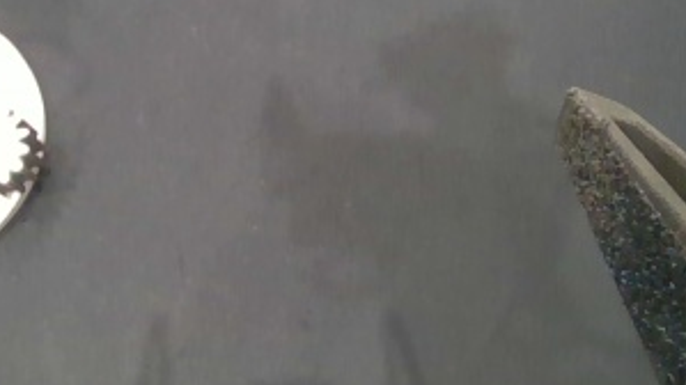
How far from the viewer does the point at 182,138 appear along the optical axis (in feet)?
1.195

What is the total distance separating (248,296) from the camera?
1.149ft

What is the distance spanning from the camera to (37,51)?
369 millimetres

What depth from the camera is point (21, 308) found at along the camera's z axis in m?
0.340

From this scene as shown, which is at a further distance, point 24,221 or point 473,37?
point 473,37

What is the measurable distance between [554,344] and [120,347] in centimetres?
19.5

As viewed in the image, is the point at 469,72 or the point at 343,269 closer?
the point at 343,269

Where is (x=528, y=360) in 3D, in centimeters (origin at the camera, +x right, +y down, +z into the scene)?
(7.9, 7.4, 35.4)

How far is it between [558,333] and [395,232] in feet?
0.271

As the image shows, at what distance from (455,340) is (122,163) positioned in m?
0.177

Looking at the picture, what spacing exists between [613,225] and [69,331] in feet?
0.933

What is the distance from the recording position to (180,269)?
35.0cm

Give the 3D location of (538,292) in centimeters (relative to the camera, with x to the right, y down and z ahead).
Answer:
(8.5, 4.4, 36.2)

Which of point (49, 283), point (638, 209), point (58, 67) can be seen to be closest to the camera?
point (638, 209)

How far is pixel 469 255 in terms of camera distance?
0.363 m

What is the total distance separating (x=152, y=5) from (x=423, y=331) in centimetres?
21.1

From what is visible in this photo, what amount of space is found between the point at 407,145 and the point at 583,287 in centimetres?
10.1

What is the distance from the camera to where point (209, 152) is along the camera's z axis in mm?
364

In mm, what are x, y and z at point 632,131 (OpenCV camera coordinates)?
(42, -9, 120)

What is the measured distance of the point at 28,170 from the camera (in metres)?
0.351

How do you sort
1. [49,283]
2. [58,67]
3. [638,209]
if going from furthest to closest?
[58,67]
[49,283]
[638,209]

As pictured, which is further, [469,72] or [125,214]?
[469,72]

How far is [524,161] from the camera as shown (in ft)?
1.230
